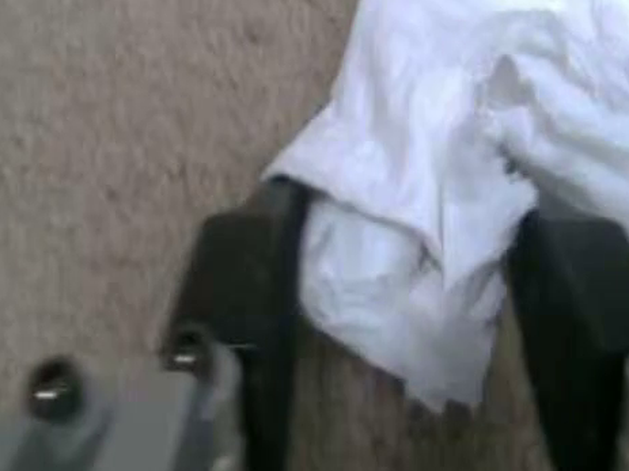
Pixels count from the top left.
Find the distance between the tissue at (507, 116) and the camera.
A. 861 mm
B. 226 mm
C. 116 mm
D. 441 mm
C
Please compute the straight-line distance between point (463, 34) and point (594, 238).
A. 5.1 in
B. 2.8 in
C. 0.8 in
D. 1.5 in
D
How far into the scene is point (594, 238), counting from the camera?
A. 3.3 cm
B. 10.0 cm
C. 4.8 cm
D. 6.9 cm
B
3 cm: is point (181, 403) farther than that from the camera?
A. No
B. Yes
B
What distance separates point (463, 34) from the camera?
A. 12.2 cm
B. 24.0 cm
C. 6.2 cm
A
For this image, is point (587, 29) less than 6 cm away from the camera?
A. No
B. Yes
A
